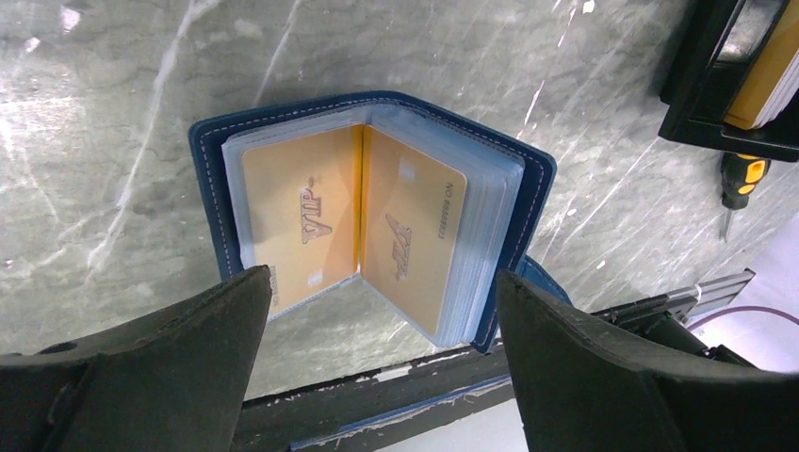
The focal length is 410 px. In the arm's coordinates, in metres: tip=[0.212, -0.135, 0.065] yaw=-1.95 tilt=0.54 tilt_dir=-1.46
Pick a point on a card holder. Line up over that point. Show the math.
Card holder: pixel (212, 131)
Where the gripper would land: (340, 217)
Offset right in the image ~ -0.042 m
Offset up in the image ~ 0.050 m
Image right, in the arm's axes = (cos(yaw), sin(yaw)) = (cos(-1.95), sin(-1.95)) = (-0.370, -0.929)
Image up, in the arm's axes = (-sin(yaw), cos(yaw)) = (0.929, -0.370)
Move = offset right * image right + offset up * image up = -0.042 * (-0.370, -0.929) + 0.050 * (0.929, -0.370) = (0.062, 0.021) m
Goal = tip + move = (0.212, -0.135) + (0.062, 0.021) = (0.274, -0.114) m
Length of the move = sqrt(0.062**2 + 0.021**2) = 0.065 m
Lined up to begin with (within 0.02 m)? 0.065 >= 0.02, so no
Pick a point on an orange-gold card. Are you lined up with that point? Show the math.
Orange-gold card: pixel (415, 188)
Where the gripper would land: (340, 217)
Offset right in the image ~ 0.021 m
Offset up in the image ~ 0.023 m
Image right, in the arm's axes = (cos(yaw), sin(yaw)) = (cos(-1.95), sin(-1.95)) = (-0.370, -0.929)
Image up, in the arm's axes = (-sin(yaw), cos(yaw)) = (0.929, -0.370)
Move = offset right * image right + offset up * image up = 0.021 * (-0.370, -0.929) + 0.023 * (0.929, -0.370) = (0.014, -0.028) m
Goal = tip + move = (0.212, -0.135) + (0.014, -0.028) = (0.226, -0.163) m
Length of the move = sqrt(0.014**2 + (-0.028)**2) = 0.031 m
Lined up (within 0.02 m)? 0.031 >= 0.02, so no
